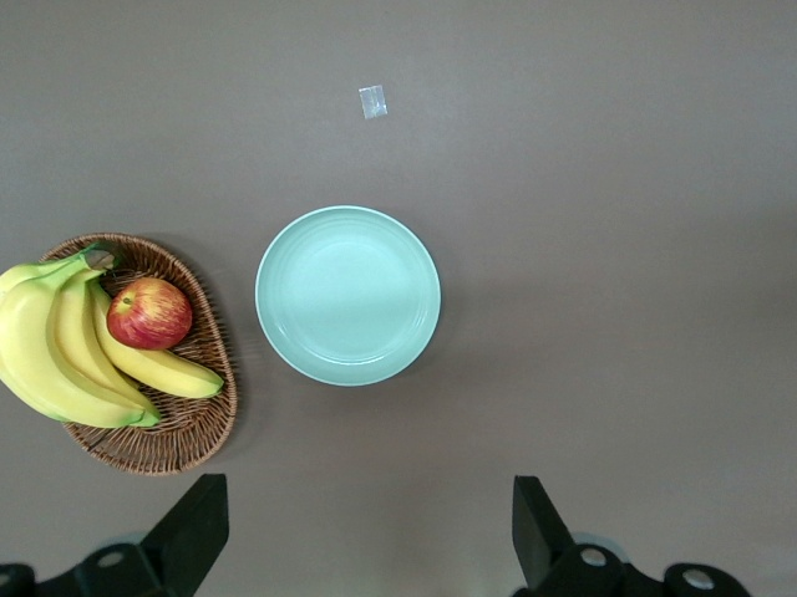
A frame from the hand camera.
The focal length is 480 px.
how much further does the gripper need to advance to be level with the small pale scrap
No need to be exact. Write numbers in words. three hundred fifty-six millimetres
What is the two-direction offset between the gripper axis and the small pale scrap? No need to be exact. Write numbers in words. twenty-two millimetres left, then two hundred forty-seven millimetres up
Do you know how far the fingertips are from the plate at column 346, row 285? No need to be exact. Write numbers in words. three hundred eighty-four millimetres
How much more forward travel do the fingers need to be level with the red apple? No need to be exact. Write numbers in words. three hundred nine millimetres
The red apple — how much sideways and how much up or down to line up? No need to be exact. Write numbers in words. two hundred thirty-six millimetres left, then twenty-three millimetres up
